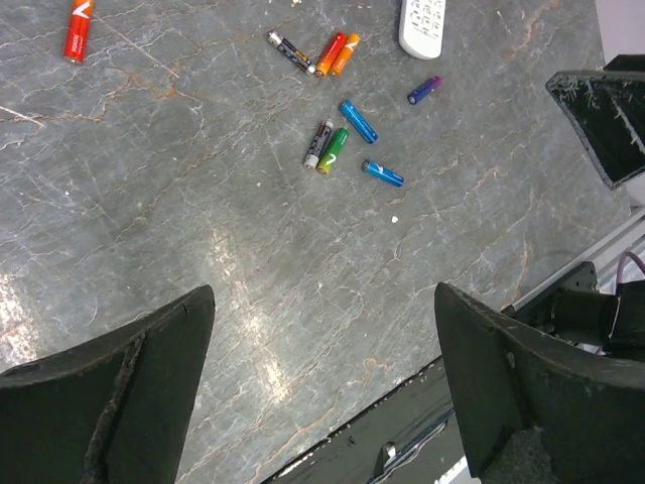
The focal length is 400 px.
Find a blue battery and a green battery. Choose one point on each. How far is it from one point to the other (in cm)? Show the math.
Blue battery: pixel (348, 110), depth ≈ 33.6 cm
Green battery: pixel (341, 135), depth ≈ 33.0 cm
Gap across the image ≈ 2.4 cm
Depth gap = 33.6 - 33.0 = 0.6 cm
Distance = sqrt(gap across the image^2 + depth gap^2) = sqrt(2.4^2 + 0.6^2) = 2.5 cm
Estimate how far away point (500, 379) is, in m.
0.094
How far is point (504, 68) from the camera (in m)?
0.456
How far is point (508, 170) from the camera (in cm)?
46.0
